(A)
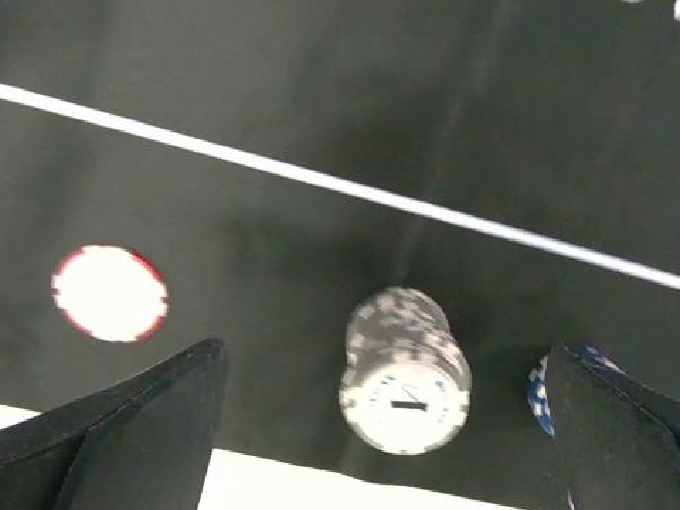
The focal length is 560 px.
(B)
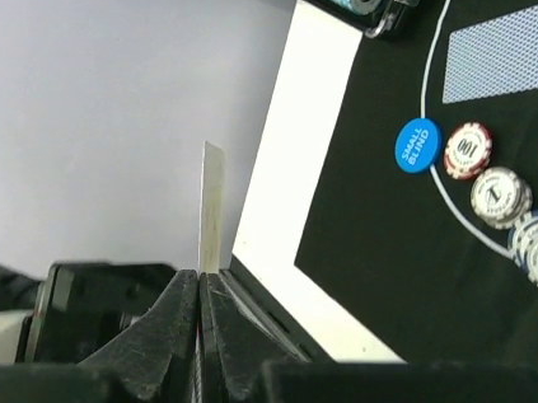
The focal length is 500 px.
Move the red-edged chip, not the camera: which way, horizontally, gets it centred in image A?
right
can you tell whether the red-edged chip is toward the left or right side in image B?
right
